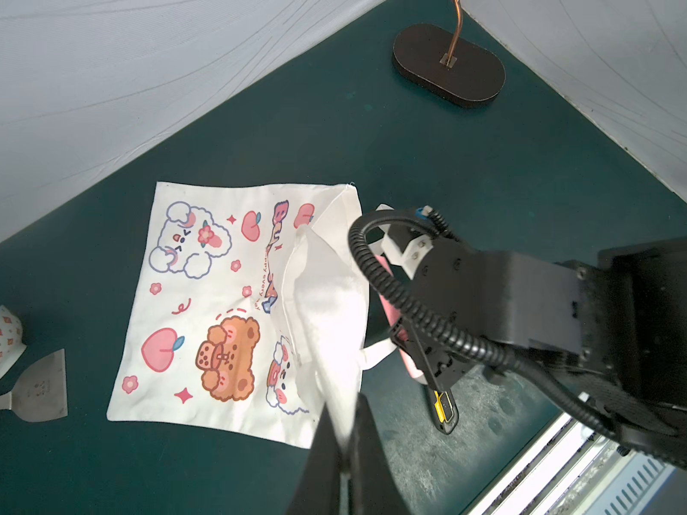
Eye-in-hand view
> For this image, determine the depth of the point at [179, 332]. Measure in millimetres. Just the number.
447
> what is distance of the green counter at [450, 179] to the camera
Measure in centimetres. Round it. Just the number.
49
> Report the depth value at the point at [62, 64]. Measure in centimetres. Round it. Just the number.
37
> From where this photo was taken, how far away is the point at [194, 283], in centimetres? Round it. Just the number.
47
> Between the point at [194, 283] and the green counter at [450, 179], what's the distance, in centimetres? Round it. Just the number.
46
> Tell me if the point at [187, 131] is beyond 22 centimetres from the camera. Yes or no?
Yes.
